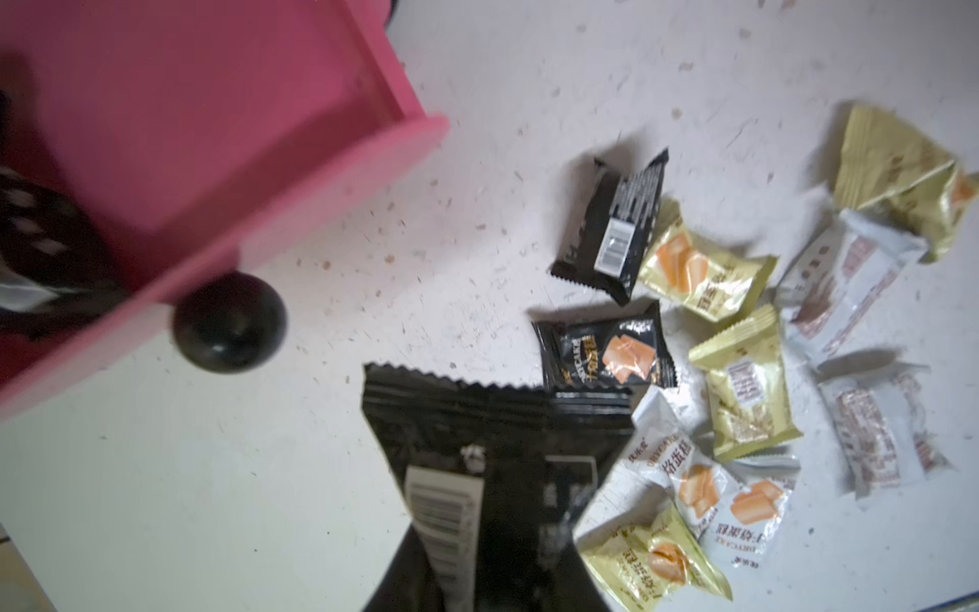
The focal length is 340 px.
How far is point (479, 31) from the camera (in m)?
0.207
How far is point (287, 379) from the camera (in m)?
0.251
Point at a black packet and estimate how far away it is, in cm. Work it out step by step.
Pixel: (599, 262)
Opposite edges: (588, 204), (652, 231)
Apparent size = √((652 − 588)² + (231 − 204)²) = 69 px
Physical size ≈ 3.7 cm
Distance from the camera = focal length × physical size / apparent size = 340 × 3.7 / 69 = 18.2 cm
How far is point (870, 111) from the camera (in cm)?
18.2
